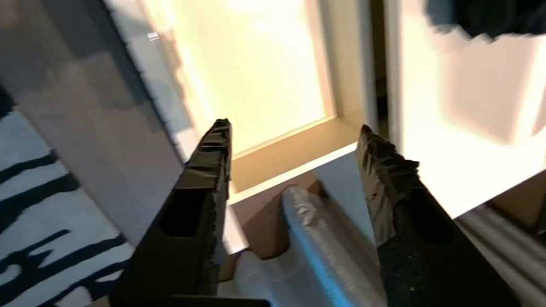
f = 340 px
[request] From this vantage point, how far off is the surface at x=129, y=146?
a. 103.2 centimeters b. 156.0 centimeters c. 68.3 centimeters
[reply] c
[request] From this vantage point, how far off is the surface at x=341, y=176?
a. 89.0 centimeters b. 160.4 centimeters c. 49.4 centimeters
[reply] c
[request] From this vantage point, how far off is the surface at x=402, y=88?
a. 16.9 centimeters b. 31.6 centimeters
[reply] b
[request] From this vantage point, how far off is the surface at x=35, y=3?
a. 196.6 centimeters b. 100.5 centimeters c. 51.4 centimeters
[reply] c
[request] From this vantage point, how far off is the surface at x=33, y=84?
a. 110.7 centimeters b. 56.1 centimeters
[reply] b
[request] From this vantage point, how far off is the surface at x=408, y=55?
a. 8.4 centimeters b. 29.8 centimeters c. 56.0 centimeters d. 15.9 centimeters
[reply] b
